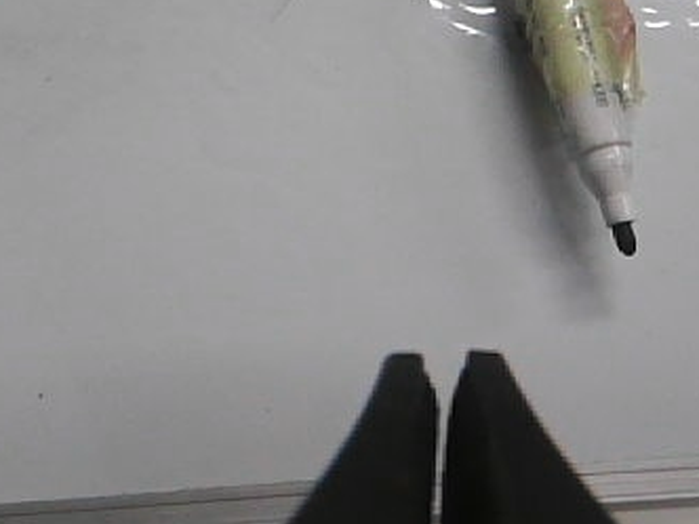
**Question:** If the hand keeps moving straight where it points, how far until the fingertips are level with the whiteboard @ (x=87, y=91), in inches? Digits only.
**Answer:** 6.3

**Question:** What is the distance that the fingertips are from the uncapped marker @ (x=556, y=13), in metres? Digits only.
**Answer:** 0.156

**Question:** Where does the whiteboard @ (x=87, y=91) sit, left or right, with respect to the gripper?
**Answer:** left

